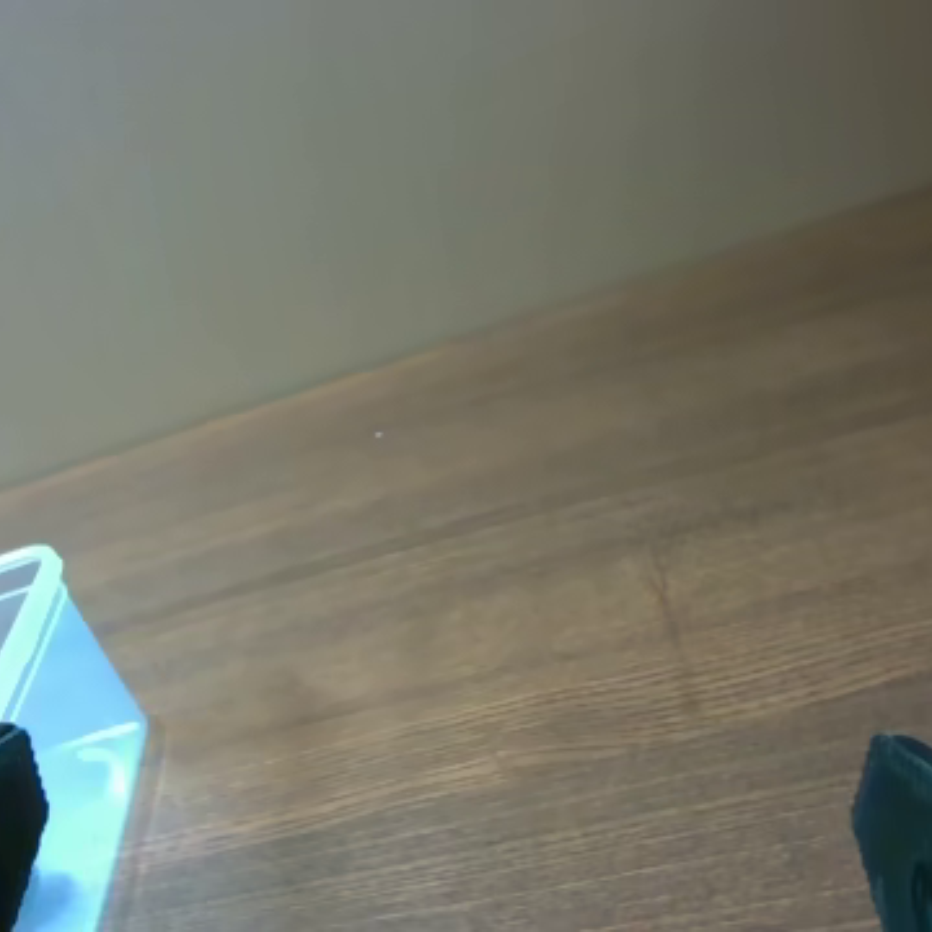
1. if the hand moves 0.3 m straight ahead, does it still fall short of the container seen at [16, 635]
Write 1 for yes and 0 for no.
0
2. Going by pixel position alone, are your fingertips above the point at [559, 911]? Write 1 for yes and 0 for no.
1
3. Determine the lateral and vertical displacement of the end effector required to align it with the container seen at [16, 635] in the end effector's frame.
left: 0.15 m, down: 0.11 m
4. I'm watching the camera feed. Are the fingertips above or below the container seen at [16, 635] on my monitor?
below
